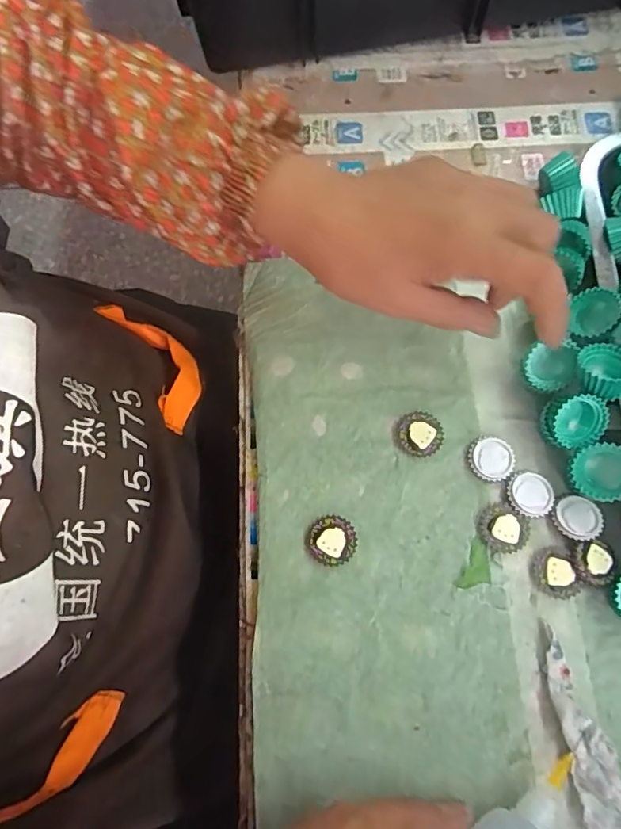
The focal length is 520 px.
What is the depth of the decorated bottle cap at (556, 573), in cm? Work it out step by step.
Edges: (529, 574), (579, 574)
Actual size ≈ 2.8 cm
Size in the image = 579 - 529 = 50 px
Depth = focal length × actual size / size in the image = 520 × 2.8 / 50 = 29.1 cm
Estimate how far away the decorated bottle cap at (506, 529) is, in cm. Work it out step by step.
Edges: (477, 529), (529, 529)
Actual size ≈ 3.1 cm
Size in the image = 529 - 477 = 52 px
Depth = focal length × actual size / size in the image = 520 × 3.1 / 52 = 31.0 cm
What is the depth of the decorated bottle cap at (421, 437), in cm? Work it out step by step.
Edges: (393, 434), (443, 434)
Actual size ≈ 3.1 cm
Size in the image = 443 - 393 = 50 px
Depth = focal length × actual size / size in the image = 520 × 3.1 / 50 = 32.2 cm
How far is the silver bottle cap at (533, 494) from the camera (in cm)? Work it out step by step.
Edges: (506, 494), (554, 494)
Actual size ≈ 2.9 cm
Size in the image = 554 - 506 = 48 px
Depth = focal length × actual size / size in the image = 520 × 2.9 / 48 = 31.4 cm
